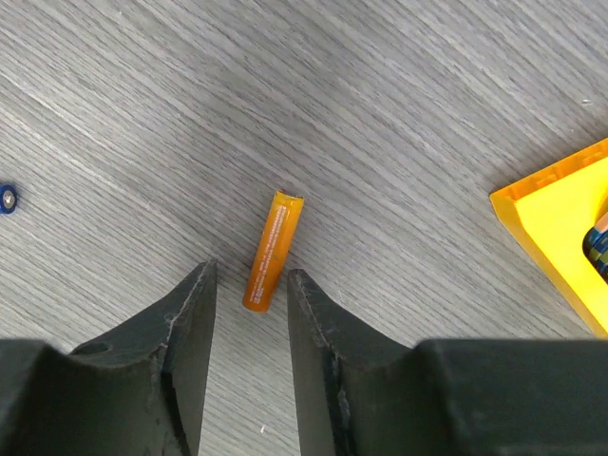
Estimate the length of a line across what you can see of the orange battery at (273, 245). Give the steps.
Actual size ≈ 4.4 cm
Edges: (253, 310), (290, 196)
Size in the image = √((290 − 253)² + (310 − 196)²) = 120 px
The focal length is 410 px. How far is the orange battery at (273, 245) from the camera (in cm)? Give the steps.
Depth = focal length × actual size ÷ size in the image = 410 × 4.4 ÷ 120 = 15.0 cm
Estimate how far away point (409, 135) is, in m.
0.141
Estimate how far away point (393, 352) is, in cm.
7.2
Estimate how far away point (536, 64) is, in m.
0.136
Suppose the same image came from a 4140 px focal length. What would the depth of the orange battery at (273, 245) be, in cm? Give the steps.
Depth = focal length × actual size ÷ size in the image = 4140 × 4.4 ÷ 120 = 151.8 cm
